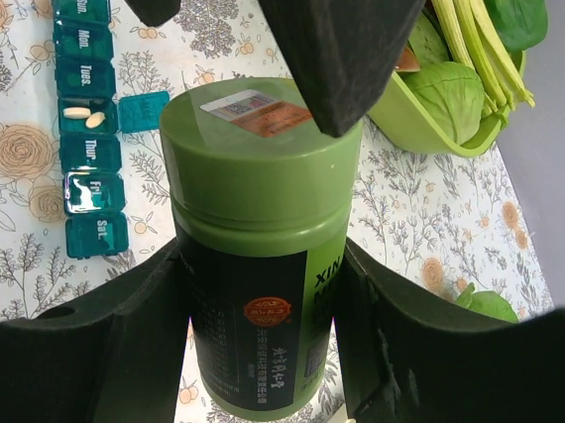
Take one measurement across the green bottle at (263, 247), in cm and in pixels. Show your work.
True span ~ 4.5 cm
Edges: (181, 260), (346, 235)
Apparent span = sqrt((346 - 181)**2 + (260 - 235)**2) = 167 px
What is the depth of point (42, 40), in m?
0.291
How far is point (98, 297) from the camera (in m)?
0.084
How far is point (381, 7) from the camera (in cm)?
5.6
